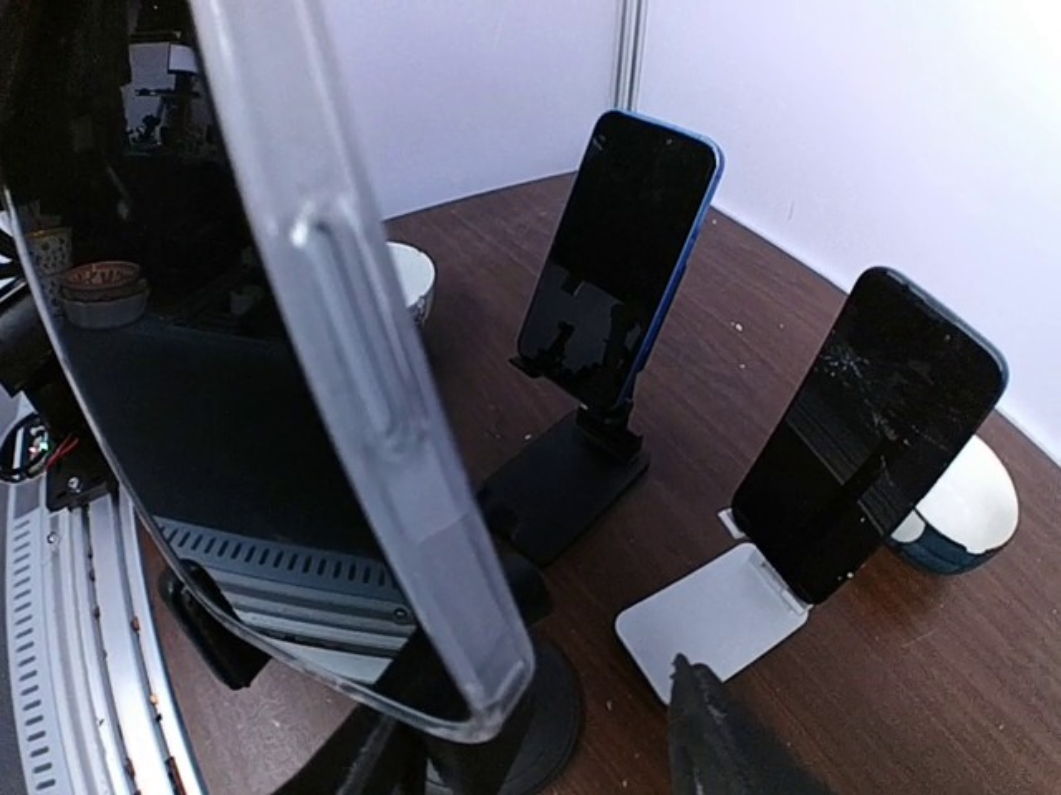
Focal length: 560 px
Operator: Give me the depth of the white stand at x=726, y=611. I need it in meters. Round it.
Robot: 0.30 meters
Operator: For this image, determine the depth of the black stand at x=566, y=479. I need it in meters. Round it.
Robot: 0.37 meters
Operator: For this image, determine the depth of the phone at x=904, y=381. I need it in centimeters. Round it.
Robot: 18 centimeters
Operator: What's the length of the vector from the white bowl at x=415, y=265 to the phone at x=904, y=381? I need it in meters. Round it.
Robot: 0.38 meters
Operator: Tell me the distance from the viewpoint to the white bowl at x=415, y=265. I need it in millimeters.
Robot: 456 millimeters
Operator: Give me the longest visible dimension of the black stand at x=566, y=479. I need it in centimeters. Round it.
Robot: 11 centimeters
